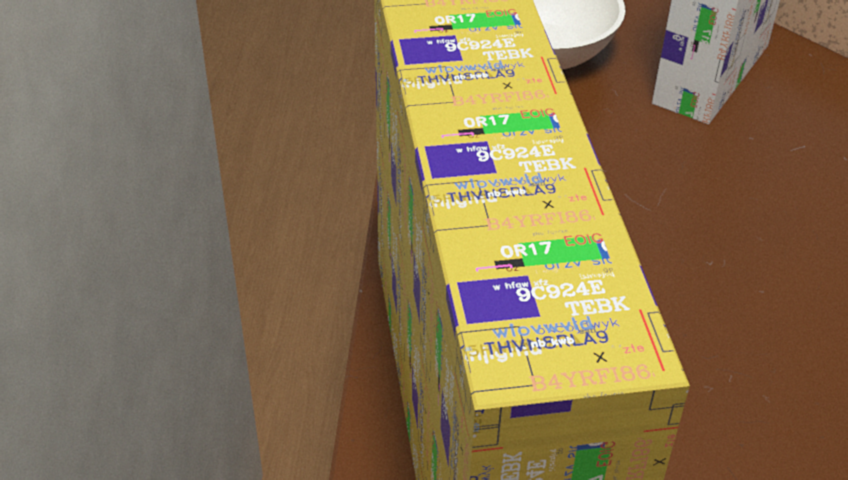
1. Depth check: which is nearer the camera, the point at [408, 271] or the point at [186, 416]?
the point at [408, 271]
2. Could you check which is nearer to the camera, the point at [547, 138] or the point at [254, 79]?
the point at [547, 138]
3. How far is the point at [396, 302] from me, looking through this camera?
47.1 cm
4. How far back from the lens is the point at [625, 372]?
29.3 cm
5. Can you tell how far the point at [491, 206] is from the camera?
33.8 cm
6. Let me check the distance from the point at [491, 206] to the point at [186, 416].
76.6 cm
